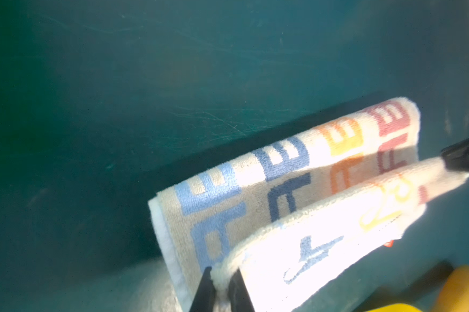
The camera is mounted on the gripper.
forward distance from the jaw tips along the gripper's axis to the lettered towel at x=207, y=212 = 1.0 in
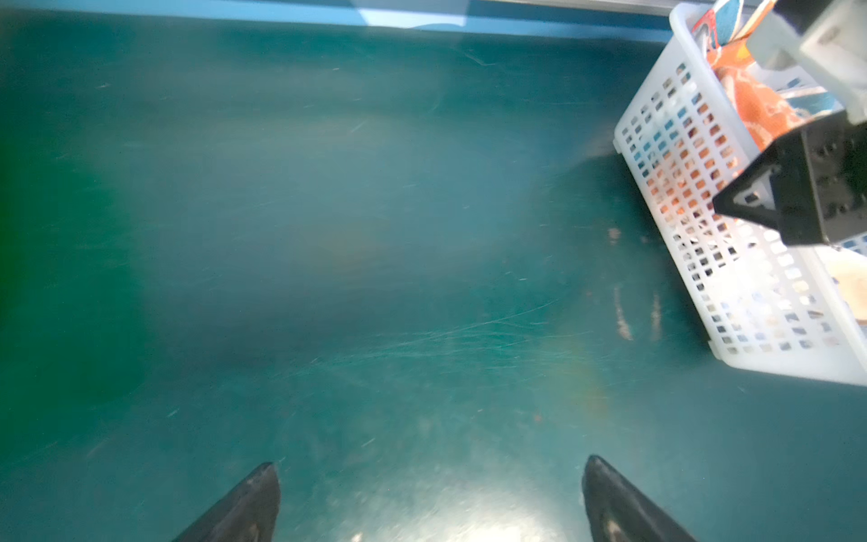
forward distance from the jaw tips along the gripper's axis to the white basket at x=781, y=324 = 5.8 in
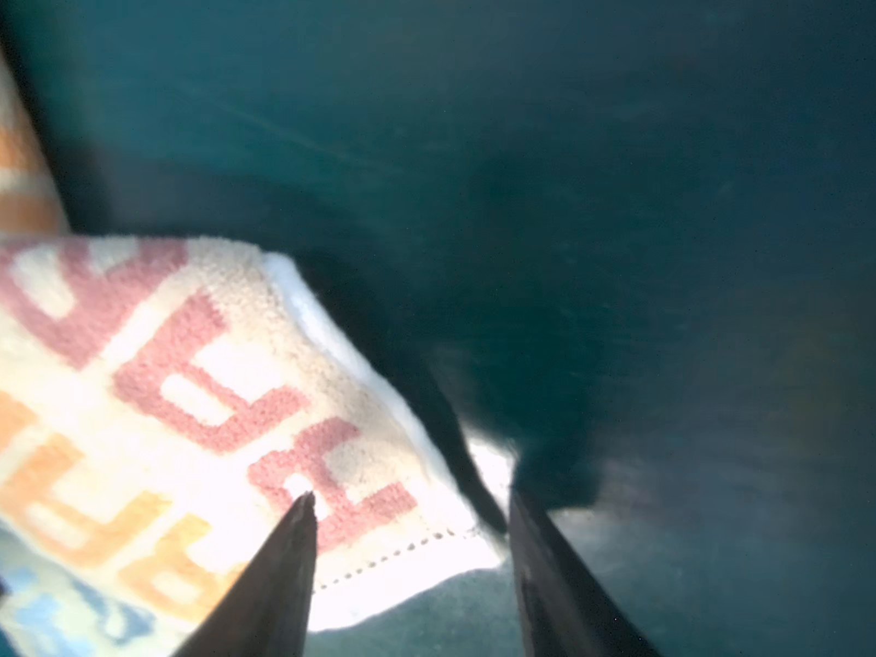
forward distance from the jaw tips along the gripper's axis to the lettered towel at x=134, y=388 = 0.6 in
